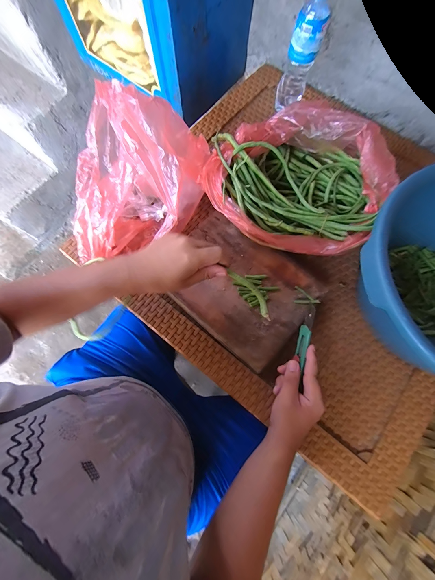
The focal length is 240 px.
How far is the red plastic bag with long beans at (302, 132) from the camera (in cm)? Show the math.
Opposite edges: (200, 178), (398, 177)
Real size ≈ 38.5 cm
Size in the image = sqrt((398 - 200)^2 + (178 - 177)^2) = 198 px
Depth = focal length * real size / size in the image = 240 * 38.5 / 198 = 46.7 cm
